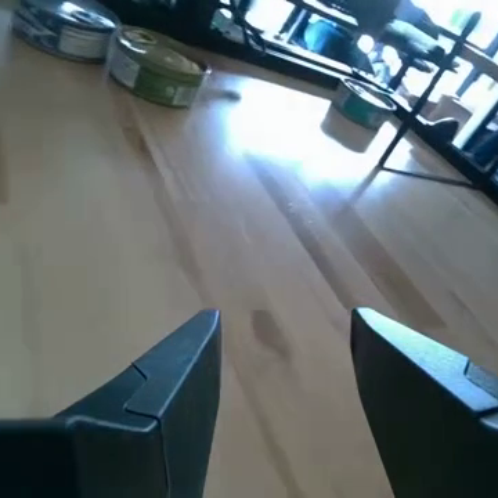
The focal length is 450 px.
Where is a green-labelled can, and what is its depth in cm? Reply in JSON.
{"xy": [367, 105], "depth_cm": 60.0}
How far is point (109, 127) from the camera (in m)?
0.324
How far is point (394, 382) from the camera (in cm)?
8.2
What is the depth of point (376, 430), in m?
0.091
